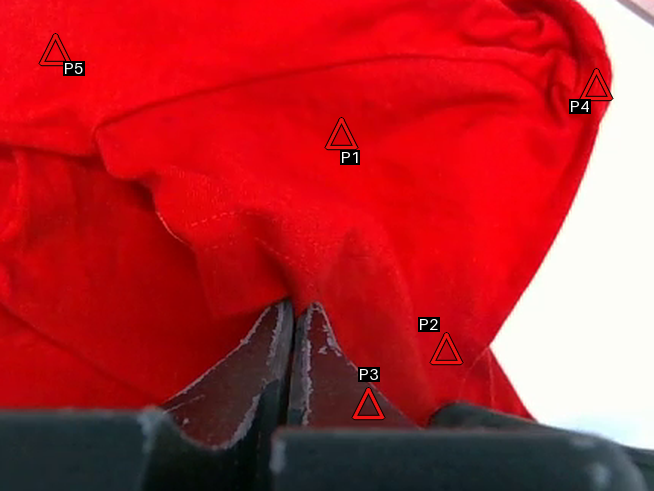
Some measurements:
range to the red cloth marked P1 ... 0.217 m
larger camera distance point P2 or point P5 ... Point P2
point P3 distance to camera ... 0.083 m
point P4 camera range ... 0.239 m
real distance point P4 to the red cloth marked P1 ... 0.108 m
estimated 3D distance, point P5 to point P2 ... 0.169 m
